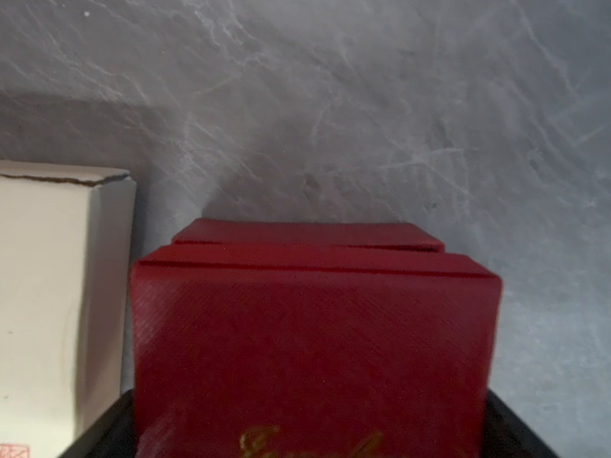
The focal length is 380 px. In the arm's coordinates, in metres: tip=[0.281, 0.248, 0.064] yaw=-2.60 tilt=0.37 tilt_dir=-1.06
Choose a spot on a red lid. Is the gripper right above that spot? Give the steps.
Red lid: at (314, 360)
Where the gripper would land: (310, 409)
Error right in the image ≈ 0.000 m
Error up in the image ≈ 0.016 m
Image right, in the arm's axes = (cos(yaw), sin(yaw)) = (cos(-2.60), sin(-2.60)) = (-0.857, -0.516)
Image up, in the arm's axes = (-sin(yaw), cos(yaw)) = (0.516, -0.857)
Move = error right × image right + error up × image up = 0.000 × (-0.857, -0.516) + 0.016 × (0.516, -0.857) = (0.008, -0.014) m
New position = tip + move = (0.281, 0.248) + (0.008, -0.014) = (0.289, 0.234) m
Distance to move = √(0.008² + (-0.014)²) = 0.016 m
Lined up (within 0.02 m)? 0.016 < 0.02, so yes
